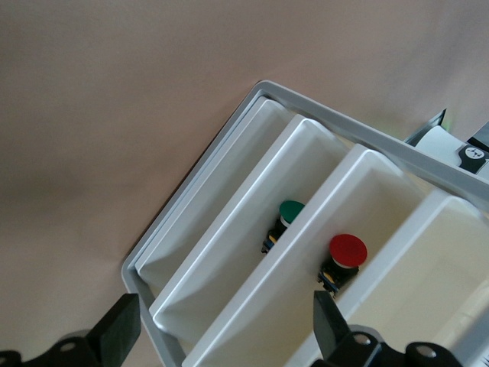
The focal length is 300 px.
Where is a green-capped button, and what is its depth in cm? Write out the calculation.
Position in the image: (291, 208)
Edge pixels: (282, 218), (296, 201)
Size in pixels = √((296 - 282)² + (218 - 201)²) = 22 px
Physical size ≈ 2.6 cm
Depth = focal length · physical size / size in pixels = 300 · 2.6 / 22 = 35.5 cm
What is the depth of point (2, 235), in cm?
25.6
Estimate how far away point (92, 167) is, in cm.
27.2
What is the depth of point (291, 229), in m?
0.248
